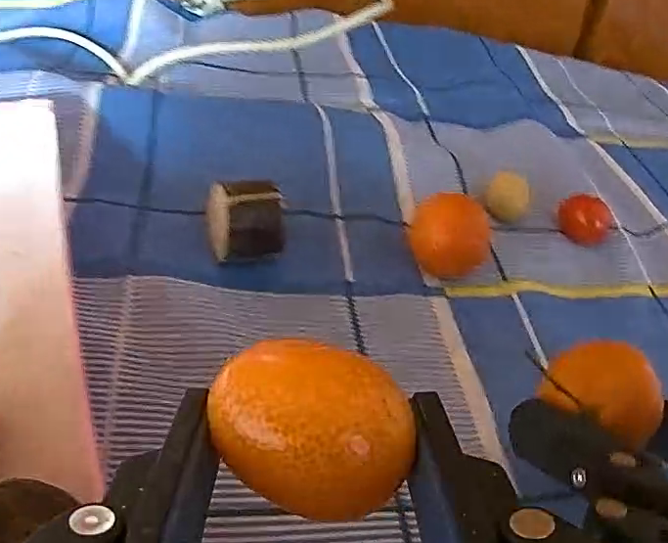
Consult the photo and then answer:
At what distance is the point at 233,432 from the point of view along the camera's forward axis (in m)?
0.101

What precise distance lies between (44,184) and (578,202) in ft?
0.918

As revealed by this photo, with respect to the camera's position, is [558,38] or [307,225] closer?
[307,225]

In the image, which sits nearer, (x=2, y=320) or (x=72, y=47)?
(x=2, y=320)

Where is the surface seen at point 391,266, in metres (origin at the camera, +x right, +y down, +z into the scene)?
(0.027, -0.002, 0.277)

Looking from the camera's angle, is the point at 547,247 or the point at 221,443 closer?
the point at 221,443

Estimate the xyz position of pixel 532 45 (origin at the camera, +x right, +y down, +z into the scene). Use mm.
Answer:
(199, -222, 545)

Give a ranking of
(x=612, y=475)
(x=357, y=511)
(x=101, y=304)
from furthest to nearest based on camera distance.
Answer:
(x=101, y=304), (x=612, y=475), (x=357, y=511)

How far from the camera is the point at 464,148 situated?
1.198 feet

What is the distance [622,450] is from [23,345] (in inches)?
7.83

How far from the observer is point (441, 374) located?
233 mm

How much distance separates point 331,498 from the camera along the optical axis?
0.325 ft

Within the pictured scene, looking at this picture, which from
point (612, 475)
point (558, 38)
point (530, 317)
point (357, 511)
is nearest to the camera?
point (357, 511)

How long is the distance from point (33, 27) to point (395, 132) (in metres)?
0.303

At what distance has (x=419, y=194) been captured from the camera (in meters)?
0.320

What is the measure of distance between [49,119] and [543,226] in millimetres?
266

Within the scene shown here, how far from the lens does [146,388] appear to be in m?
0.202

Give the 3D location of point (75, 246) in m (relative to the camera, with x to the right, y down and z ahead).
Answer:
(-0.114, -0.011, 0.248)

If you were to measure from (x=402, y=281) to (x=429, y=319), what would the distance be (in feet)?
0.082

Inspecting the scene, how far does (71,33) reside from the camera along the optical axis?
0.409m

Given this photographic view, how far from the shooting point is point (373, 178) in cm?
32.0

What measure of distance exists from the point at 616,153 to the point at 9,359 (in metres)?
0.405

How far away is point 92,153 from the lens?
0.298 m
